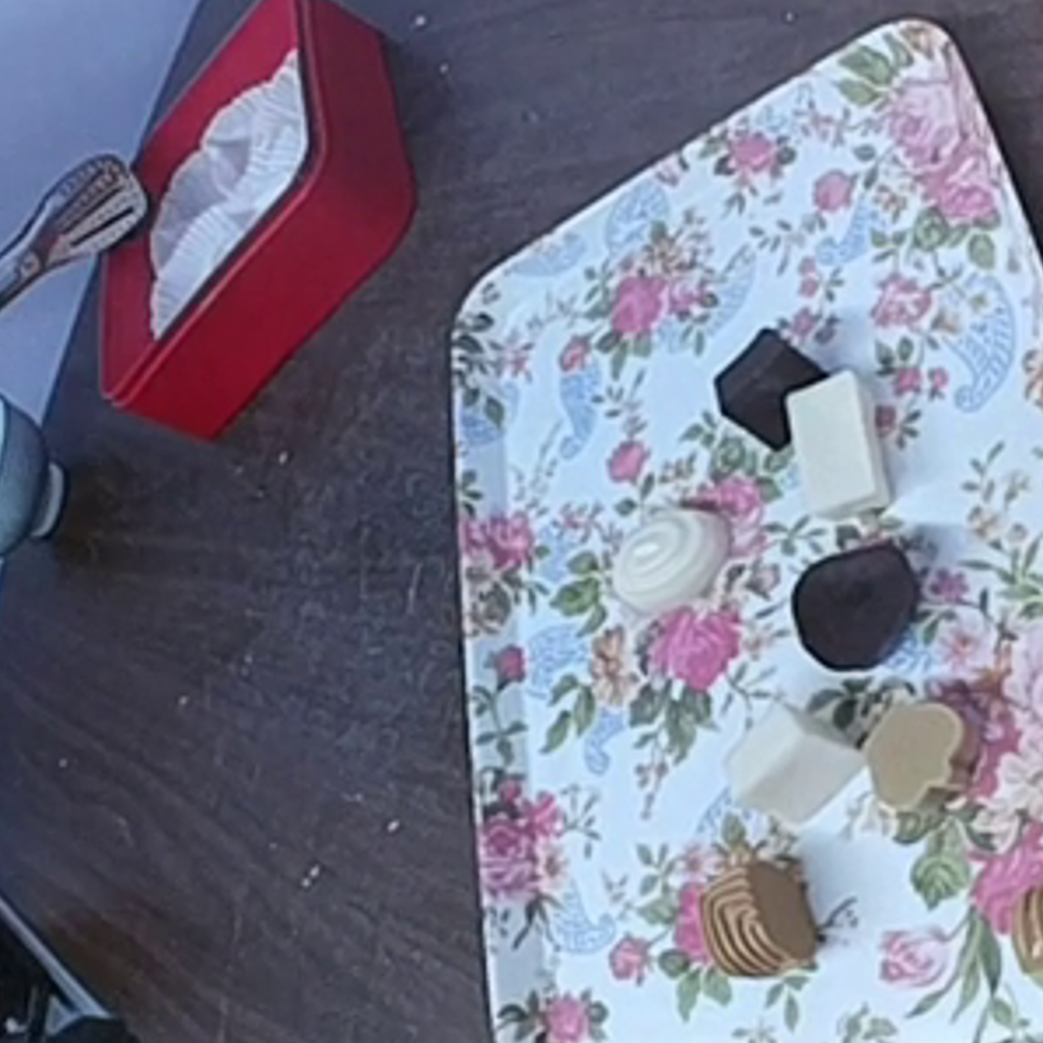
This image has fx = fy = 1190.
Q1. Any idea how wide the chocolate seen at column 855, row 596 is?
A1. 32 millimeters

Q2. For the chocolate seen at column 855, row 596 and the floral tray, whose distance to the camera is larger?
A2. the floral tray

